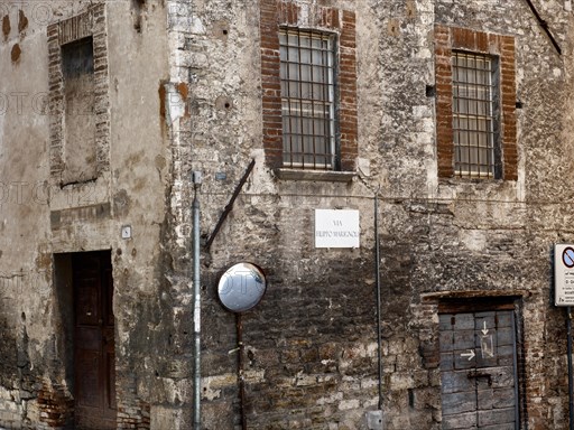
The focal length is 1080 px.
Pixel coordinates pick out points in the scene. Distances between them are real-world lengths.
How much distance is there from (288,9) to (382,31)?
4.29 feet

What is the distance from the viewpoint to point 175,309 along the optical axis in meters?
10.5

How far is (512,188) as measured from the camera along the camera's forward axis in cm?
1319

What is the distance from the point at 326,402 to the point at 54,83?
477 cm

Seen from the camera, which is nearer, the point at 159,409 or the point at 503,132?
the point at 159,409

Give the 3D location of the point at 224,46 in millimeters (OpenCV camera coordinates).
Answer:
(-629, -1705, 10869)

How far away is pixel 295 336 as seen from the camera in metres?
11.3

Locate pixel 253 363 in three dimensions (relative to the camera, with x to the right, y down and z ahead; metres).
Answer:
(-0.34, 1.51, 10.93)

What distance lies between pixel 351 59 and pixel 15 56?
4253mm

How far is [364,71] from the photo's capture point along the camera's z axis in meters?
12.0

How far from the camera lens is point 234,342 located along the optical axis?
1084 cm

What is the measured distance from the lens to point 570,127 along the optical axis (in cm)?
1382

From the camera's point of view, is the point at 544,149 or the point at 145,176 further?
the point at 544,149

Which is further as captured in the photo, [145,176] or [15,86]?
[15,86]

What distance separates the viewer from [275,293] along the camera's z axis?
1114 centimetres

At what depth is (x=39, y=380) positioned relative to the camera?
1259 centimetres

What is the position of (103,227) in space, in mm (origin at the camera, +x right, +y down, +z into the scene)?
(-1965, 138, 11519)

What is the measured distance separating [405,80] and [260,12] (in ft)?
6.74

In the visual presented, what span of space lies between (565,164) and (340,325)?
408cm

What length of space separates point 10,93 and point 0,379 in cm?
355

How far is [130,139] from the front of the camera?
11.1 meters
